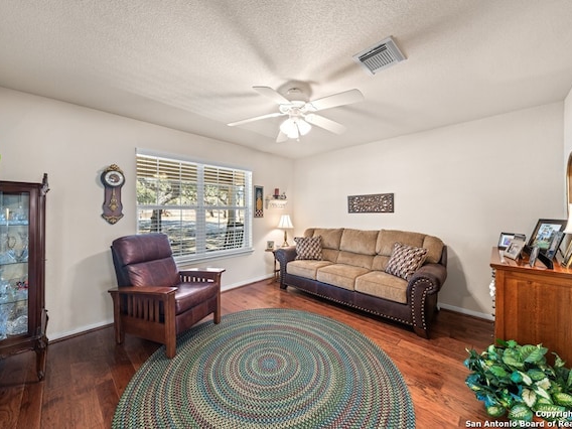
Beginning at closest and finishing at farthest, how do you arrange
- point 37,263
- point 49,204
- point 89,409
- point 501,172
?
point 89,409 → point 37,263 → point 49,204 → point 501,172

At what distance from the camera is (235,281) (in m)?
4.02

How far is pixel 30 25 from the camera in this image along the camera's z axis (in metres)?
1.42

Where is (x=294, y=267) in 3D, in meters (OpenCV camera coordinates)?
(0.13, 0.83, 3.79)

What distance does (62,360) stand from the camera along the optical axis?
6.81 ft

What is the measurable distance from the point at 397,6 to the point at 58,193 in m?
3.26

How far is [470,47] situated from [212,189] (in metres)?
3.31

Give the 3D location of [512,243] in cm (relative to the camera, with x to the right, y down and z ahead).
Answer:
(193, 25, 211)

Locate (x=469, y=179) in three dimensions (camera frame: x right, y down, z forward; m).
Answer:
(2.30, -0.44, 3.08)

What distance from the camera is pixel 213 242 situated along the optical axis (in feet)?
12.5

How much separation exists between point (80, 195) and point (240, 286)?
253cm

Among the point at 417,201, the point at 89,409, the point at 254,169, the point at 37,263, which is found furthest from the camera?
the point at 254,169

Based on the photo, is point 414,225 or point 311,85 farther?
point 414,225

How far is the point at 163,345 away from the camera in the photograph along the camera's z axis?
2324 mm

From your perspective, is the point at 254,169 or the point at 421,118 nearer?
the point at 421,118

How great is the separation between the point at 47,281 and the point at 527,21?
4298mm

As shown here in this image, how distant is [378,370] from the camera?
6.54ft

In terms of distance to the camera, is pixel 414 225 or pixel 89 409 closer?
pixel 89 409

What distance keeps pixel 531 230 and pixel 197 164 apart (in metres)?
4.21

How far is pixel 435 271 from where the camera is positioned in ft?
8.94

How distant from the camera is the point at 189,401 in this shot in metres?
1.63

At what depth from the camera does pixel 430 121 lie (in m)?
3.06

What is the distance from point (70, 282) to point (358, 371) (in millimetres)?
2938
